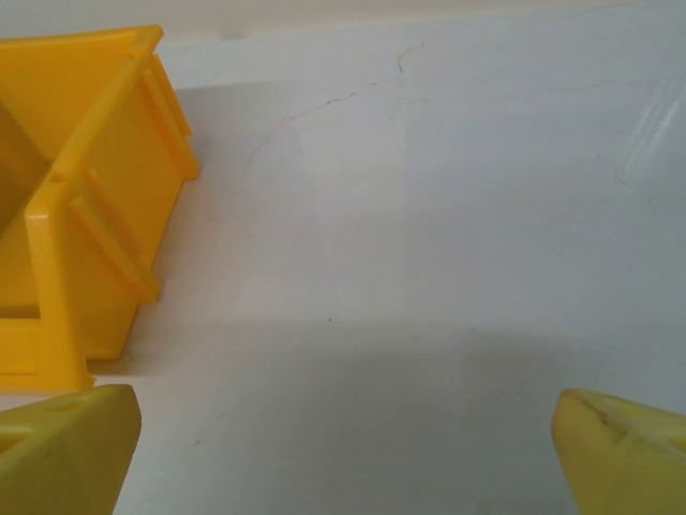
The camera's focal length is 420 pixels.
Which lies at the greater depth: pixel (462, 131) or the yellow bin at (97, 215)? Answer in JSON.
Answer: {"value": "pixel (462, 131)"}
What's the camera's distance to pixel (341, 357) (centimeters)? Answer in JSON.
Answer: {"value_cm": 17.4}
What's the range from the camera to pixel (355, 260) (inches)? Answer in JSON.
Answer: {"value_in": 8.1}
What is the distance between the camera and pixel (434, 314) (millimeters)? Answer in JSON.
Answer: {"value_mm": 181}
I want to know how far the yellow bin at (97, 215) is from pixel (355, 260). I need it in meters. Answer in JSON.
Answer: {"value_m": 0.111}
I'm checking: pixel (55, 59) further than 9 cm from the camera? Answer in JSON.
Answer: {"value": true}
